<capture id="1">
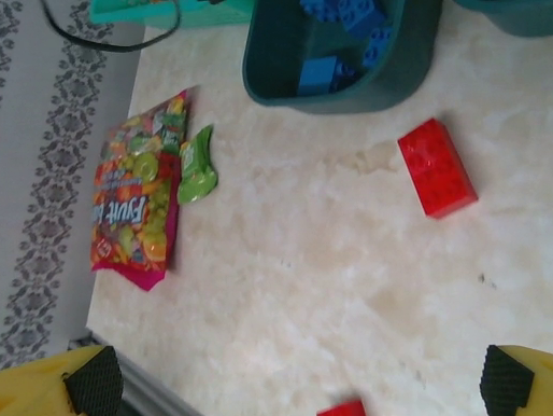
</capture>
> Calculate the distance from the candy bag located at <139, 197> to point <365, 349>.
roughly 34.4 cm
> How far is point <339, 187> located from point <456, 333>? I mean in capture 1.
Estimated: 15.1 cm.
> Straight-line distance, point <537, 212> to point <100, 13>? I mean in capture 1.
Estimated: 59.8 cm.
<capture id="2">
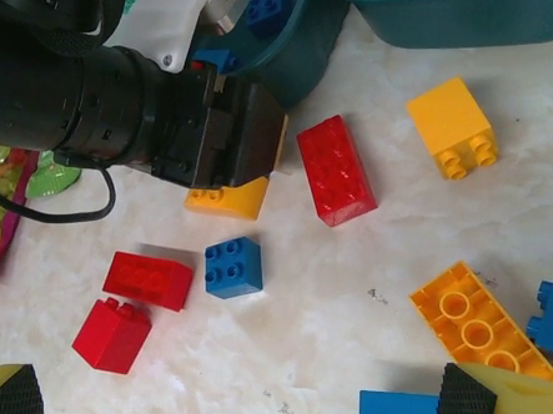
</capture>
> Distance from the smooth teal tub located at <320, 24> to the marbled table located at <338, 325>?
The distance is about 19.4 cm.
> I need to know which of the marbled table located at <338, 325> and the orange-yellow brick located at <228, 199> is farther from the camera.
The orange-yellow brick, I'd say.
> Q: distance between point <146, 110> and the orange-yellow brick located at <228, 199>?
Around 11.2 cm.
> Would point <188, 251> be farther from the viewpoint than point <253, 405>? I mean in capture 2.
Yes.
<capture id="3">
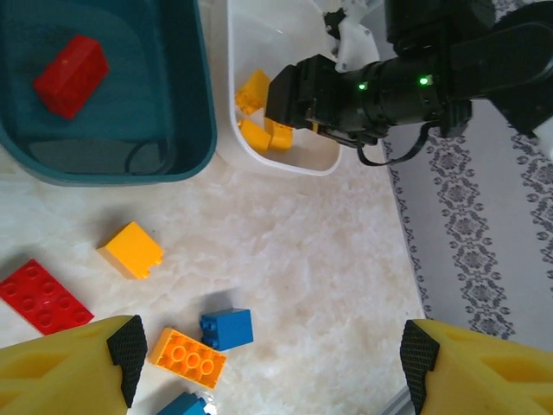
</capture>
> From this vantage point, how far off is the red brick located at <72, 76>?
27.1 cm or so.
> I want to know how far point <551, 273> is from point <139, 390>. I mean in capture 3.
Roughly 58.3 cm in a straight line.
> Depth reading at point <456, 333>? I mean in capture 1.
27.2 cm, roughly.
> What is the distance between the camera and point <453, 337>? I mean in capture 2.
Approximately 23.2 cm.
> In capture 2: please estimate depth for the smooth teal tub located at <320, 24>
It's 32.7 cm away.
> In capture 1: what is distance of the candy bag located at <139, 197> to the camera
The candy bag located at <139, 197> sits about 53.6 cm away.
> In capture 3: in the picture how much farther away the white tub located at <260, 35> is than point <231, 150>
Around 10.0 cm deeper.
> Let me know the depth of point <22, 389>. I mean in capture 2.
Approximately 8.3 cm.
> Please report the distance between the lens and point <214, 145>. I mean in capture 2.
The camera is 25.1 cm from point <214, 145>.
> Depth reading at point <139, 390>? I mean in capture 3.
29.2 cm or so.
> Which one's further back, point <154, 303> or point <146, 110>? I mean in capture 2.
Point <154, 303> is more distant.
